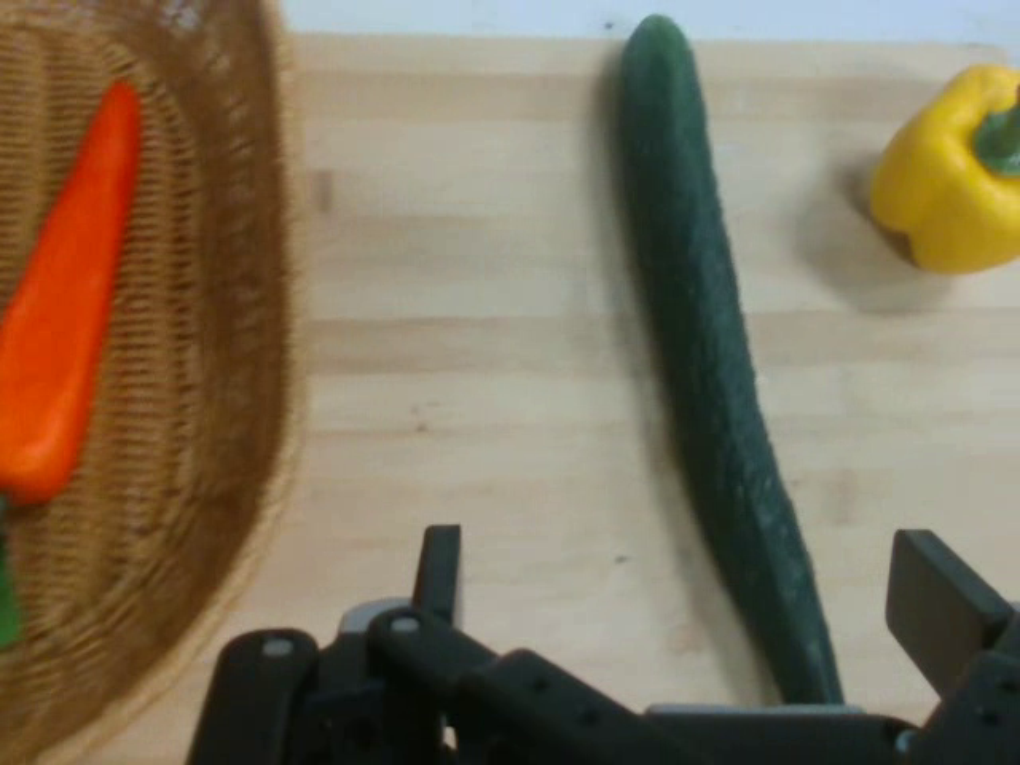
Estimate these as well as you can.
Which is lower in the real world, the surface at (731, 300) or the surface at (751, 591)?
the surface at (751, 591)
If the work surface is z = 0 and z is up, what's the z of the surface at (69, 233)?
around 0.026 meters
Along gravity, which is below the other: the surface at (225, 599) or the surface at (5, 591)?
the surface at (5, 591)
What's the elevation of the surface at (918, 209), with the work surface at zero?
around 0.037 meters
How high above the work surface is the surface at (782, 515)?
around 0.028 meters
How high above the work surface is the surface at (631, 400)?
around 0.000 meters
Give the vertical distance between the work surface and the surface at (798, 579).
around 0.028 meters
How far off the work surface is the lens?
around 0.392 meters
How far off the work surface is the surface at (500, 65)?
around 0.000 meters
